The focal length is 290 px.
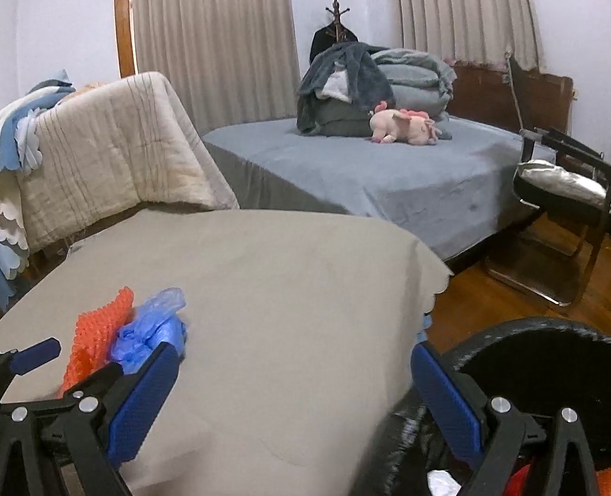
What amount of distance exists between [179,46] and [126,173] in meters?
2.095

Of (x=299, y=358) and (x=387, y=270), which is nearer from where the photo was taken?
(x=299, y=358)

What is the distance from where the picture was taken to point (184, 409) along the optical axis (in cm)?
18.1

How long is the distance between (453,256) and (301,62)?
2.432 metres

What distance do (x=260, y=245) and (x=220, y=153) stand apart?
1.242 meters

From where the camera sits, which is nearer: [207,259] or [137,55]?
[207,259]

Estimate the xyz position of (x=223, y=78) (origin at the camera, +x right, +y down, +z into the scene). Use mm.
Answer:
(-687, -1480, 2093)

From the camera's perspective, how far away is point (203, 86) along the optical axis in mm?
2040

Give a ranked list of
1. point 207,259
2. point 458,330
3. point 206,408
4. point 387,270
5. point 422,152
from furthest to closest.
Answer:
1. point 422,152
2. point 458,330
3. point 207,259
4. point 387,270
5. point 206,408

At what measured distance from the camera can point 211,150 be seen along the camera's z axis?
1615mm

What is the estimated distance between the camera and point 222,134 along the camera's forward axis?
1.658 m

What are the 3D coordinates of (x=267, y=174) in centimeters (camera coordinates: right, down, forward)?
(-13.3, -26.0, 97.5)

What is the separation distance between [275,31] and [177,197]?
8.173ft

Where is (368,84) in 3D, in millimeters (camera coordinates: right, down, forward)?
(305, -792, 1194)

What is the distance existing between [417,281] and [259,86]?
2530 mm

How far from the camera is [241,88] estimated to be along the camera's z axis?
222.1 cm

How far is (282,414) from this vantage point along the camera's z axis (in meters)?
0.179

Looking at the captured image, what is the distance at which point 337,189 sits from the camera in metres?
0.692

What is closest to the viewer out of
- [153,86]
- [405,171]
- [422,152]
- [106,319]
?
[106,319]

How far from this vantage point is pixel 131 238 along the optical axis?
441mm

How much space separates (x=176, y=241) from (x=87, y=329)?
23.6 centimetres

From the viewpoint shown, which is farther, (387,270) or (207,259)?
(207,259)

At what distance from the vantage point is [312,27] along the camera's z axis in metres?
2.229
